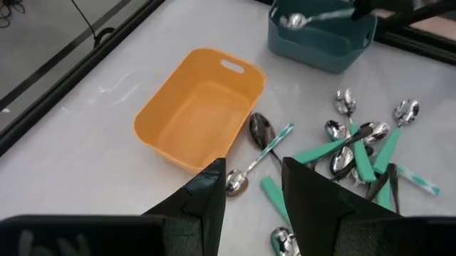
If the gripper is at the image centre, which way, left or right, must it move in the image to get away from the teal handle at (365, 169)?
left
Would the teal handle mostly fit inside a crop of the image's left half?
no
